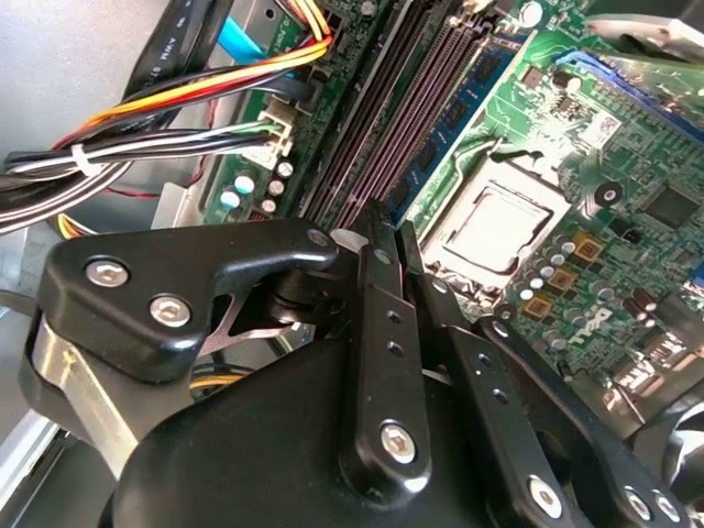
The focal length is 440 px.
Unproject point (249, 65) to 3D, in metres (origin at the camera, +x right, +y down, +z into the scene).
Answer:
(-0.029, -0.055, 0.123)

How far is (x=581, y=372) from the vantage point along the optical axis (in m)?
0.247

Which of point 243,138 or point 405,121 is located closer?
point 243,138

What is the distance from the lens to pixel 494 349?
0.341 feet

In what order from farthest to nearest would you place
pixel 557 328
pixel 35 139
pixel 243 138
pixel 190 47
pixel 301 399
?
pixel 557 328, pixel 35 139, pixel 243 138, pixel 190 47, pixel 301 399

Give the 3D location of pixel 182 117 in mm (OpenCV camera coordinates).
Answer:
(-72, -61, 186)

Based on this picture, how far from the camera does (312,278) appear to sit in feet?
0.368

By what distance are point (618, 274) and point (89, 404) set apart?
8.91 inches

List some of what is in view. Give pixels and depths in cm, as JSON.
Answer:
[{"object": "processor socket", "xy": [495, 226], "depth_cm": 19.3}]

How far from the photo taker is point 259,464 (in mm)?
61

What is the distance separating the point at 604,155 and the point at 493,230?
0.179 feet

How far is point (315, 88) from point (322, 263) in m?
0.075

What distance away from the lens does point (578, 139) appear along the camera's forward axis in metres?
0.178

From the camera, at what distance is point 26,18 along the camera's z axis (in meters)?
0.169

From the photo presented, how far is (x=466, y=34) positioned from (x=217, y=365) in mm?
210

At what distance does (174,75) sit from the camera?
0.392 feet

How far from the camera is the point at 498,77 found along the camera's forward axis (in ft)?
0.457
